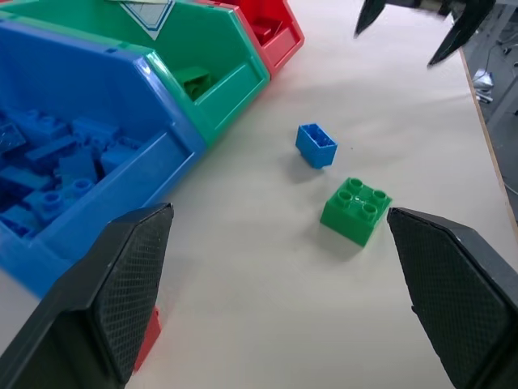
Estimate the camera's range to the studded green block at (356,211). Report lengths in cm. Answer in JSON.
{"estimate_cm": 19.3}
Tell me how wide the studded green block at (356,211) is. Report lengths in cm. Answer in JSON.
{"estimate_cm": 3.0}
